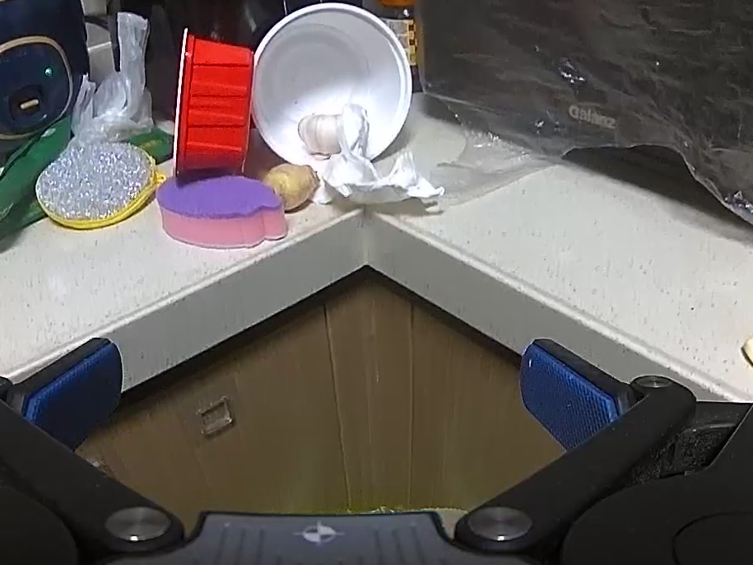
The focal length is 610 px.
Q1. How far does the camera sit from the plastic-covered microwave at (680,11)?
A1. 35.0 cm

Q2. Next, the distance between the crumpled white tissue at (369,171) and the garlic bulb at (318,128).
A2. 8.8 cm

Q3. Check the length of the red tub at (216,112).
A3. 10.1 cm

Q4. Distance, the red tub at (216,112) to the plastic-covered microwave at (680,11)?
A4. 34.6 cm

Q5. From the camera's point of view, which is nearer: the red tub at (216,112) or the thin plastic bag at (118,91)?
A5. the red tub

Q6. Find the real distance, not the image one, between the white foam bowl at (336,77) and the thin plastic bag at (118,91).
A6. 24.2 cm

